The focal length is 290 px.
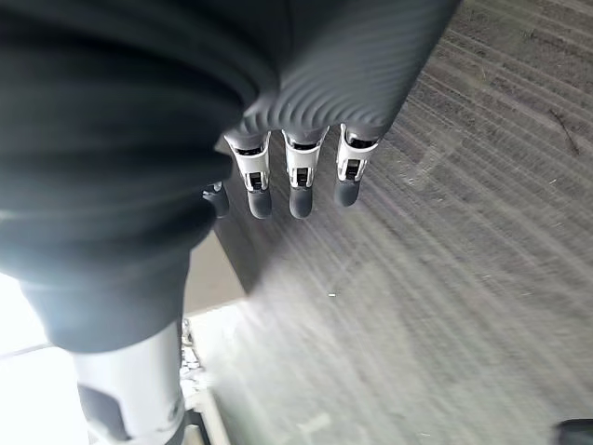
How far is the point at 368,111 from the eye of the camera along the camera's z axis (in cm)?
9.8

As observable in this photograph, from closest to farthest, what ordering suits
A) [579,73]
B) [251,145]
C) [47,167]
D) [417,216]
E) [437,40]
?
[47,167] → [437,40] → [251,145] → [579,73] → [417,216]

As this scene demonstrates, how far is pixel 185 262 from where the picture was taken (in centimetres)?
6.9

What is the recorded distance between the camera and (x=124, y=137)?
48mm

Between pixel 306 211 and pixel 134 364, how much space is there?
13.9 centimetres

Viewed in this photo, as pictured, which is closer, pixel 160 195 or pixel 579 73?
pixel 160 195

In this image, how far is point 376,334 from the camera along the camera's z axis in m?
0.928

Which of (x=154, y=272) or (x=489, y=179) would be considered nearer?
(x=154, y=272)

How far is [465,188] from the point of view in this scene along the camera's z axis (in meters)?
0.680

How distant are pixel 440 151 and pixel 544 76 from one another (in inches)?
8.41

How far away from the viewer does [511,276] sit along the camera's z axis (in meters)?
0.627

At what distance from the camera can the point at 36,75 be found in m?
0.041

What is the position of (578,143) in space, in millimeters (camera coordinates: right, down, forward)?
(477, -133, 524)

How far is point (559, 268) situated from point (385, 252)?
14.99 inches

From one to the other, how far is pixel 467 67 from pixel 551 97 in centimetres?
17.4

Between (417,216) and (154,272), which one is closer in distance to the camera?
(154,272)

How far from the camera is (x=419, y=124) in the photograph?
74.8 cm

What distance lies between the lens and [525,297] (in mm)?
611

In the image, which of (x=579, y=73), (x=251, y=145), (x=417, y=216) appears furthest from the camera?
(x=417, y=216)

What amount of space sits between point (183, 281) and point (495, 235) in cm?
72.4

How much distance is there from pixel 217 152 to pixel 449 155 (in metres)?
0.744

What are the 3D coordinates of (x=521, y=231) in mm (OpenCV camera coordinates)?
(444, 19, 605)

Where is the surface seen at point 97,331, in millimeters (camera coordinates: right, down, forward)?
(-39, 22, 55)
